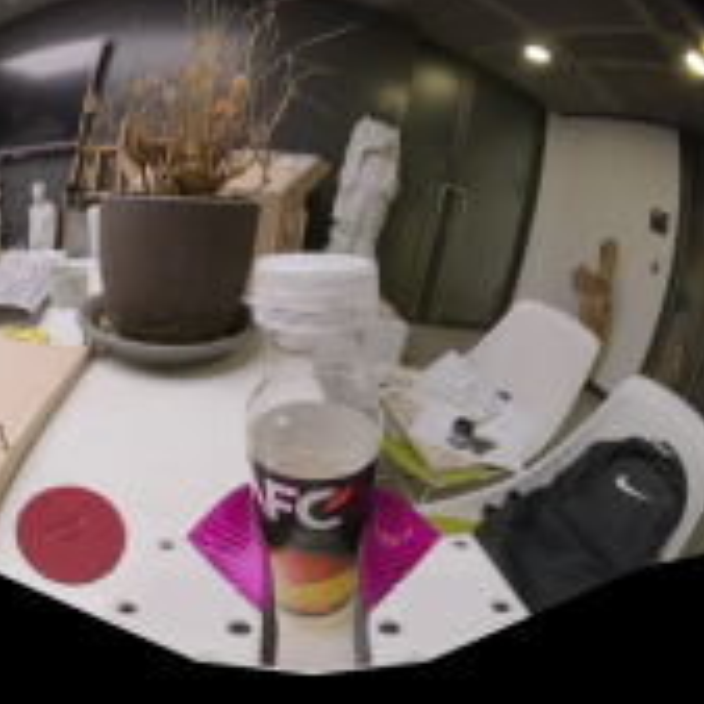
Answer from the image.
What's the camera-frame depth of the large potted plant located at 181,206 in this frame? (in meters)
About 0.33 meters.

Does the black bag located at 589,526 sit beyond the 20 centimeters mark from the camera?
Yes.

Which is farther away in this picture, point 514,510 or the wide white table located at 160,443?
Point 514,510.

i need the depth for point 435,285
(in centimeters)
About 316 centimeters.

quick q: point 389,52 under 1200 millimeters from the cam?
No.

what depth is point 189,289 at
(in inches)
About 15 inches.

